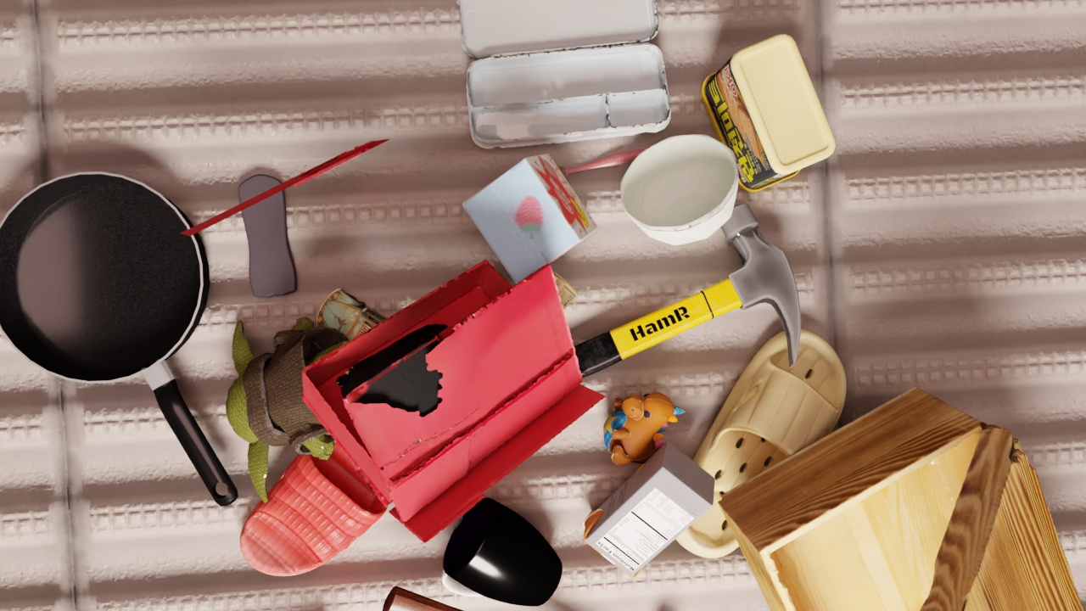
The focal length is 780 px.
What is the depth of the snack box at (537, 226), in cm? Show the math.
Endpoints: (487, 242), (571, 186)
True size ≈ 9.8 cm
Size in the image = sqrt((571 - 487)^2 + (242 - 186)^2) = 101 px
Depth = focal length * true size / size in the image = 780 * 9.8 / 101 = 75.7 cm
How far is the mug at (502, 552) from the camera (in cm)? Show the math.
Endpoints: (442, 563), (562, 563)
True size ≈ 12.0 cm
Size in the image = 562 - 442 = 120 px
Depth = focal length * true size / size in the image = 780 * 12.0 / 120 = 78.0 cm
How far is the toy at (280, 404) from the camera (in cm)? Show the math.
Endpoints: (284, 330), (265, 502)
True size ≈ 16.5 cm
Size in the image = sqrt((284 - 265)^2 + (502 - 330)^2) = 173 px
Depth = focal length * true size / size in the image = 780 * 16.5 / 173 = 74.4 cm
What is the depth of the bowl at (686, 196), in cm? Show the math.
Endpoints: (620, 190), (737, 190)
True size ≈ 11.7 cm
Size in the image = 737 - 620 = 117 px
Depth = focal length * true size / size in the image = 780 * 11.7 / 117 = 78.0 cm
